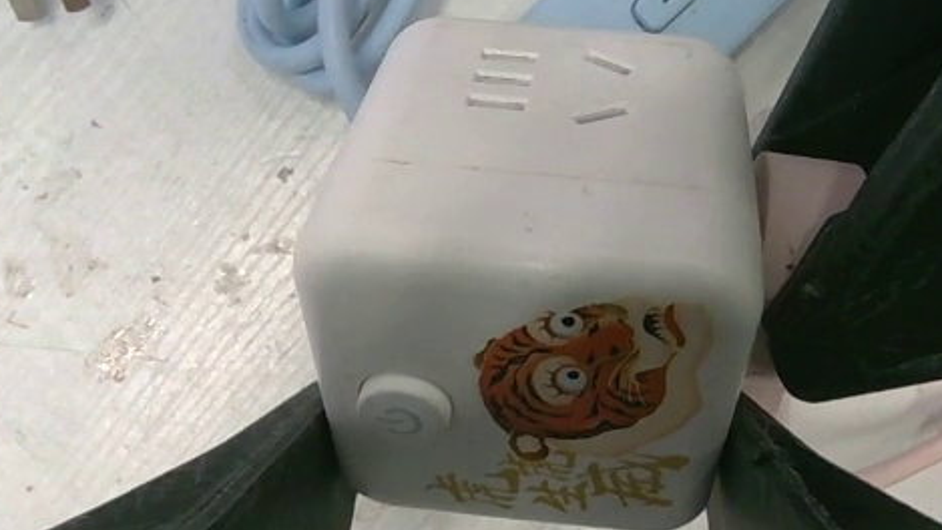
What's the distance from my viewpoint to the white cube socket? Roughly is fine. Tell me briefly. Depth: 4 inches.
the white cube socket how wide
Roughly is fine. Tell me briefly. That'd be about 2 inches.
